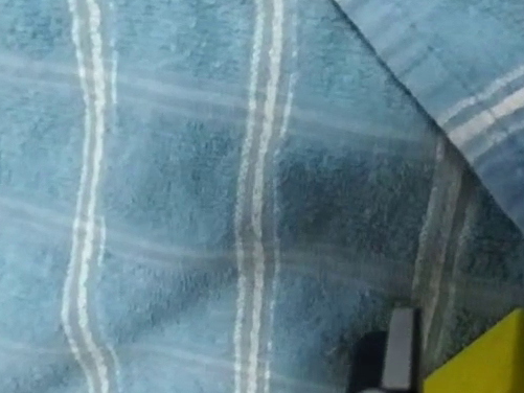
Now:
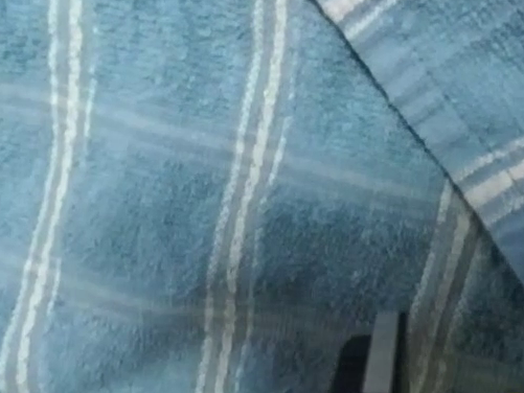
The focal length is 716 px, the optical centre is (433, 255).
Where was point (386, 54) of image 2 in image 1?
[372, 12]
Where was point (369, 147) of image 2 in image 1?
[369, 97]
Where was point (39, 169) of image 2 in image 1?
[76, 137]
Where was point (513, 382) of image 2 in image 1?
[516, 297]
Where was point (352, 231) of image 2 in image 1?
[360, 174]
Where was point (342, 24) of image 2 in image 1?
out of view
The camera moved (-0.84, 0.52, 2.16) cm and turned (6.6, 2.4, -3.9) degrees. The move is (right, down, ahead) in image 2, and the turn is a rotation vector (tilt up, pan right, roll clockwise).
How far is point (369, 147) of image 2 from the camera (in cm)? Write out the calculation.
Match in image 1: (369, 97)
Lens distortion: small
Without the rotation = (369, 97) rotated by (-6.6, -2.4, 3.9) degrees = (348, 176)
Shift in y = 176 − 147 = 29 px
Pixels from centre = 176 − 255 = -79 px
Depth = (focal length × move down − pixels from centre × move ahead) / shift = (716 × 0.52 − (-79) × 2.16) / 29 = (372.32 − (-170.64)) / 29 = 542.96 / 29 = 18.7 cm
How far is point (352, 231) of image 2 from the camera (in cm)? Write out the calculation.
Match in image 1: (360, 174)
Lens distortion: small
Without the rotation = (360, 174) rotated by (-6.6, -2.4, 3.9) degrees = (333, 251)
Shift in y = 251 − 231 = 20 px
Pixels from centre = 251 − 255 = -4 px
Depth = (focal length × move down − pixels from centre × move ahead) / shift = (716 × 0.52 − (-4) × 2.16) / 20 = (372.32 − (-8.64)) / 20 = 380.96 / 20 = 19.0 cm
